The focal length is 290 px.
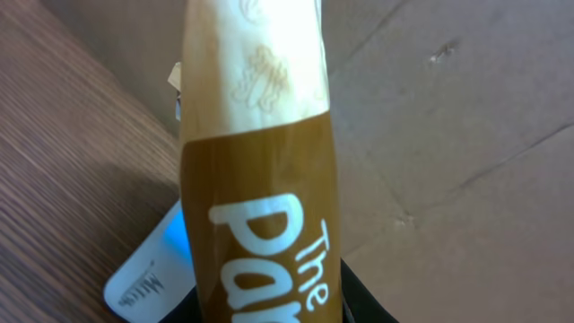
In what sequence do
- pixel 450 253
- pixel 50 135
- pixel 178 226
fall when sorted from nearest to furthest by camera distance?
pixel 178 226 → pixel 50 135 → pixel 450 253

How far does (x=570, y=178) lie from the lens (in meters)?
0.220

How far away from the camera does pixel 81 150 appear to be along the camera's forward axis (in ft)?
0.721

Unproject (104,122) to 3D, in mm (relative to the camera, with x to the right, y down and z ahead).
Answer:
(-155, -32, 249)

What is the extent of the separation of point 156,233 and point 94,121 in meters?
0.144

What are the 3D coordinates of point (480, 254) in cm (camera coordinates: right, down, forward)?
(18.0, 8.7, 26.5)

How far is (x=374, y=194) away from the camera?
273 millimetres

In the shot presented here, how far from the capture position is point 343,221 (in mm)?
294

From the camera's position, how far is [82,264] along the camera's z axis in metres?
0.176

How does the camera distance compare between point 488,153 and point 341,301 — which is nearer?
point 341,301

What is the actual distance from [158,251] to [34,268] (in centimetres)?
7.2

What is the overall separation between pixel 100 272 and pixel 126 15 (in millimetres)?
237

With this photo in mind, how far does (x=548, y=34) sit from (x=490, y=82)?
0.135 ft

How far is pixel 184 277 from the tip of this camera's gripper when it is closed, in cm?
8.8

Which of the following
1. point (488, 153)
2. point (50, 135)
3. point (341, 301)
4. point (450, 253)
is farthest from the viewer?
point (450, 253)

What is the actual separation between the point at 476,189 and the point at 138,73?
0.339 metres

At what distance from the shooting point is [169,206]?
0.242 metres

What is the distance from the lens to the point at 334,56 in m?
0.238

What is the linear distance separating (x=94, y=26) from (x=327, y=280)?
0.351 m

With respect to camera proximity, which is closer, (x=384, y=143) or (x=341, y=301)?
(x=341, y=301)

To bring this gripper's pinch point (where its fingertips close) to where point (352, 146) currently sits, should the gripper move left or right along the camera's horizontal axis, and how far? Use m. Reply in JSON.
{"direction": "right", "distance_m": 0.061}

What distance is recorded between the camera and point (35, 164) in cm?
19.2

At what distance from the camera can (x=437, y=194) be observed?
255 millimetres

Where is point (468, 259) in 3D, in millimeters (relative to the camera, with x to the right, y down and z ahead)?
(172, 93, 270)

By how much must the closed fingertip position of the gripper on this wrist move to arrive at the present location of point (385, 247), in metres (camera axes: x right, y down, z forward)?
(0.101, 0.053, 0.197)

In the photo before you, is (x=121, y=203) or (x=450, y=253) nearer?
(x=121, y=203)

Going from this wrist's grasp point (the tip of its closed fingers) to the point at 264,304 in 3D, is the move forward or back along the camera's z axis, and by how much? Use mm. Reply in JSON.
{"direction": "back", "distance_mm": 40}
